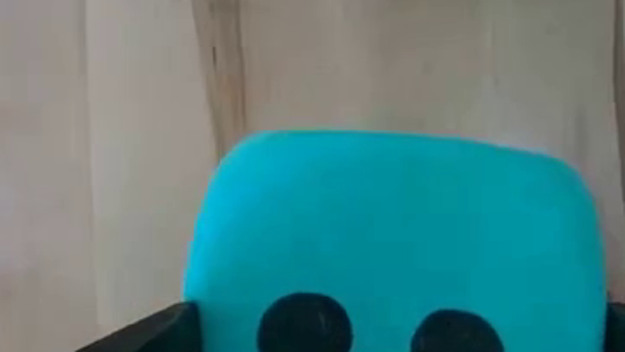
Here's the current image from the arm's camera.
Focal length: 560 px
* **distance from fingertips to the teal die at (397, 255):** 1.3 centimetres.
